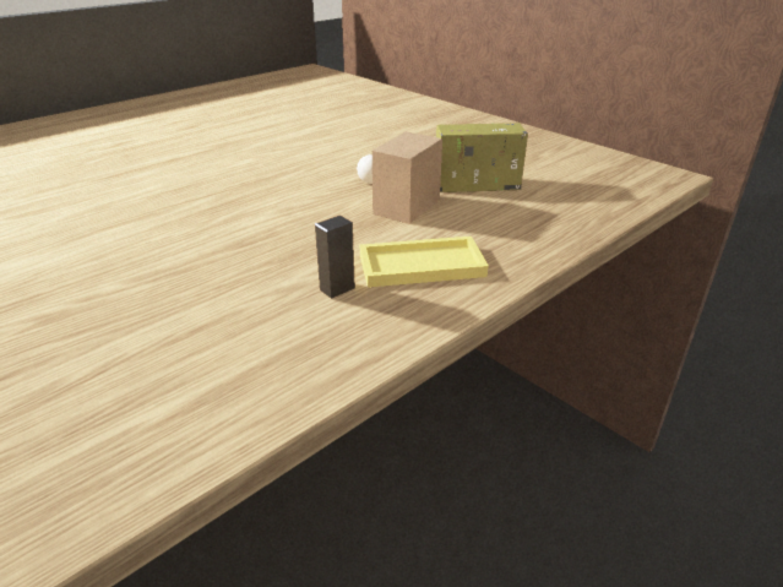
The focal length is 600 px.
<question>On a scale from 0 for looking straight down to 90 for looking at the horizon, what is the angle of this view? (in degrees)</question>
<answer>57°</answer>
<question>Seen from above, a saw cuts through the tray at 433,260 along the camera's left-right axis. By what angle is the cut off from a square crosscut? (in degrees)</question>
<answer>81°</answer>
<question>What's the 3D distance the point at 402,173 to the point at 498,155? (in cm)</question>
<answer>16.2 cm</answer>
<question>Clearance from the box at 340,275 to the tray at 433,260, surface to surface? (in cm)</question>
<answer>1.3 cm</answer>
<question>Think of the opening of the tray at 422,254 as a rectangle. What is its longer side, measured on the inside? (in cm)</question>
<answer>11.8 cm</answer>
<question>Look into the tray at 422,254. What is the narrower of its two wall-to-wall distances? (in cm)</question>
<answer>5.6 cm</answer>
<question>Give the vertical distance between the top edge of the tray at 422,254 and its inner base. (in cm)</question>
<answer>0.8 cm</answer>
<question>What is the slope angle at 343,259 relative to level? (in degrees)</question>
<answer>90°</answer>
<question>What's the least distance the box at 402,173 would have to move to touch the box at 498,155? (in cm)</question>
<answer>2.3 cm</answer>
